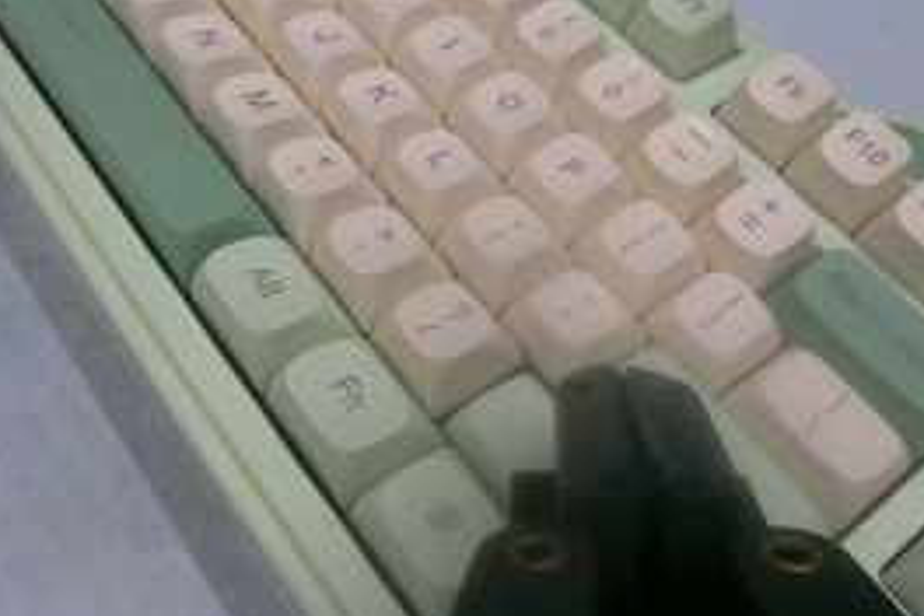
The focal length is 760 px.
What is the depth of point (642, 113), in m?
0.140
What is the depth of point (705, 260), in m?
0.133
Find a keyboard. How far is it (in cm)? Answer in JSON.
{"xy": [411, 201], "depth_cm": 13.0}
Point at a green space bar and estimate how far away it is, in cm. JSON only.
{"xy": [194, 211], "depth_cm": 12.1}
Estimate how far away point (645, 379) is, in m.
0.100
